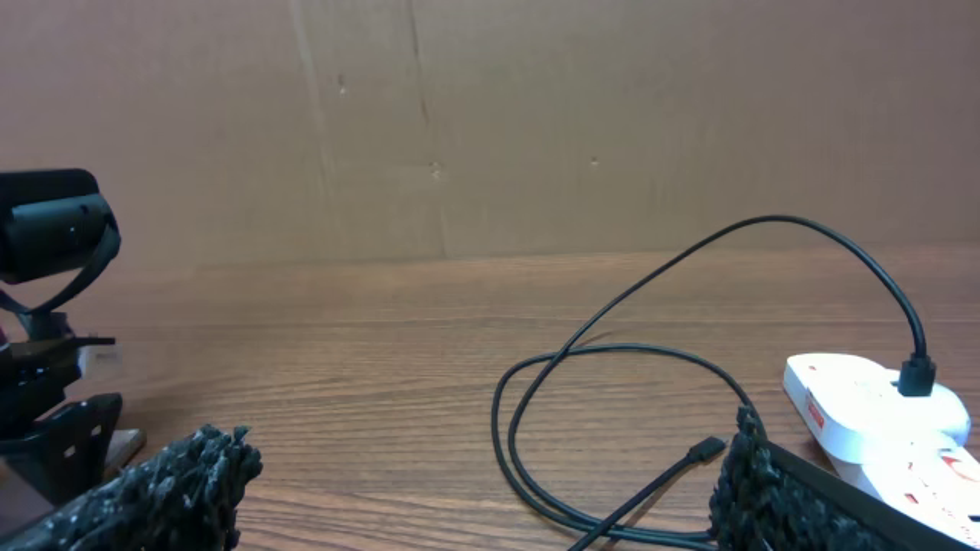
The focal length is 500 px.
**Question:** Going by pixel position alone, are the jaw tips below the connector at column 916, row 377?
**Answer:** yes

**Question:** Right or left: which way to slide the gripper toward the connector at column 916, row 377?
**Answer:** right

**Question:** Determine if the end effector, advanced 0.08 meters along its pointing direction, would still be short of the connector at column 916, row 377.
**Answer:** yes

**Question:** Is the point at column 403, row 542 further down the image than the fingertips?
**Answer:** yes

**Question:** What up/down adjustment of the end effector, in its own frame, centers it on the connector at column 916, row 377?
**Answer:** down 0.088 meters

